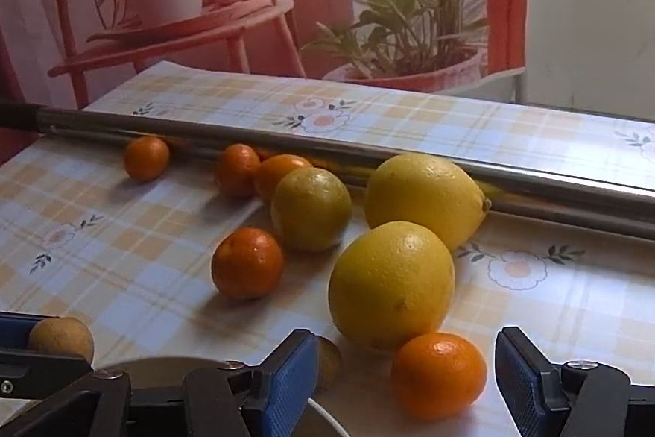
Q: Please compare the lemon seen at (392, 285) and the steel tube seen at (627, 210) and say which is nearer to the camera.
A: The lemon
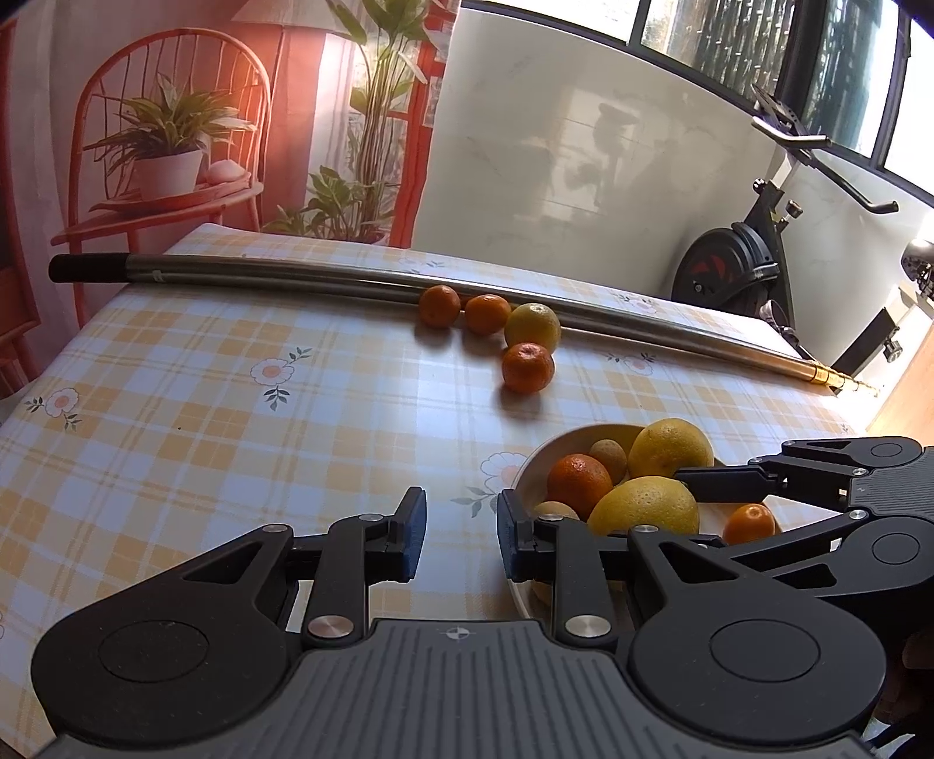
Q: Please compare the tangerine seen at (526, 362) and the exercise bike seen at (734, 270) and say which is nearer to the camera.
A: The tangerine
